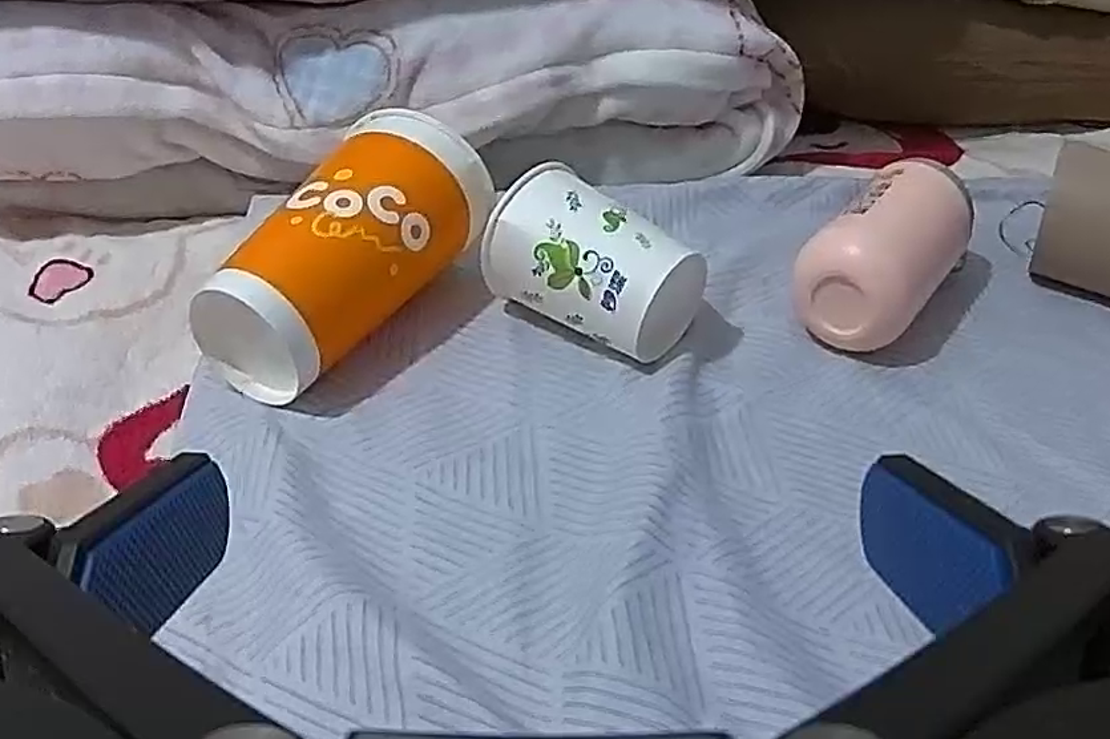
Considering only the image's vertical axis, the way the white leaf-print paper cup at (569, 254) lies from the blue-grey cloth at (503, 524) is up.
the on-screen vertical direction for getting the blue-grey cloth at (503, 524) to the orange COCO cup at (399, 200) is up
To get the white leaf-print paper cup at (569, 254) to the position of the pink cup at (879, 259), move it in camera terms 5.3 in right, 0.1 in down and 0.0 in forward.
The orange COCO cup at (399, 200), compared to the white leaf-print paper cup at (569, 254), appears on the left side in the image.
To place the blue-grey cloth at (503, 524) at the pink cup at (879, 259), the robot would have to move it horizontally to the right in the image.
